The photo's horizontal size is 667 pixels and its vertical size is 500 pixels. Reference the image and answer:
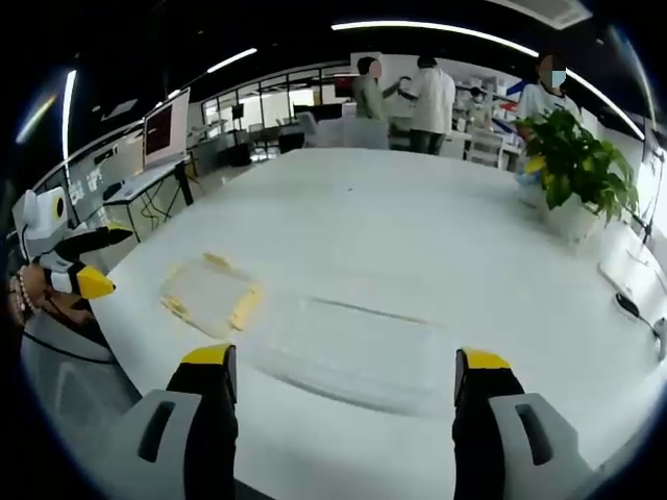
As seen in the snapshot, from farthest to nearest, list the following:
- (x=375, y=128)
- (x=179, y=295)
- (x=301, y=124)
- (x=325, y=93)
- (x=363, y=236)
(x=325, y=93) > (x=301, y=124) > (x=375, y=128) > (x=363, y=236) > (x=179, y=295)

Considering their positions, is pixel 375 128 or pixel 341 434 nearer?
pixel 341 434

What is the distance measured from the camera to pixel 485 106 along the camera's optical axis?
3.35 metres

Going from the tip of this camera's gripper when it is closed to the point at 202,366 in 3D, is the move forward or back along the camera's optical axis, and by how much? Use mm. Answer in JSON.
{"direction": "back", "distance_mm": 53}

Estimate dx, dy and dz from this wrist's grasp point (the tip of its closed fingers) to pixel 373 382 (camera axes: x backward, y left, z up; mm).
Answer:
(-53, -18, -65)

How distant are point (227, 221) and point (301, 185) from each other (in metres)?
0.24

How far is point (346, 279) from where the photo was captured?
294mm

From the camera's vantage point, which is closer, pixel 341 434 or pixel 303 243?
pixel 341 434

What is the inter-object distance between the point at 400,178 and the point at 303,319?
0.55 meters

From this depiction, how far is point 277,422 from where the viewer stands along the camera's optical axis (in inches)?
5.86

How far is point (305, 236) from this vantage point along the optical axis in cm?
38.4

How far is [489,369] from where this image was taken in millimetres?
73

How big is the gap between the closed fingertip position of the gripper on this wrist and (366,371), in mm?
86

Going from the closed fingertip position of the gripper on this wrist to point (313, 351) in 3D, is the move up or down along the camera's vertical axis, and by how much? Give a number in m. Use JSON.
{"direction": "down", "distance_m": 0.045}

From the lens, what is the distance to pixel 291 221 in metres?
0.44

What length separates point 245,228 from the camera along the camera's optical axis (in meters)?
0.42

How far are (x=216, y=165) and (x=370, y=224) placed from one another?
5169 millimetres

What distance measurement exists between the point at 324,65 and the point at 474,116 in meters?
3.50

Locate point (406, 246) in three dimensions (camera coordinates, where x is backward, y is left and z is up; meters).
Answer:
(-0.349, -0.105, 0.013)

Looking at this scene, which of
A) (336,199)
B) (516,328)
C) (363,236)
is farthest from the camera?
(336,199)

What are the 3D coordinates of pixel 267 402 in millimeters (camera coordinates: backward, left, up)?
(-164, 70, -139)

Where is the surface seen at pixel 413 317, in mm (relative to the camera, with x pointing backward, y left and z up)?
(-239, -82, -73)

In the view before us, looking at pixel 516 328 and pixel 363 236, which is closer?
pixel 516 328

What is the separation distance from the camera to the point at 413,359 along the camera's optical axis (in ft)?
0.64

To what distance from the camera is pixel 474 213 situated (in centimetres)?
44.8

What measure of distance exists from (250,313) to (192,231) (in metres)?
0.33

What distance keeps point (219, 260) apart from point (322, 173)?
0.50 metres
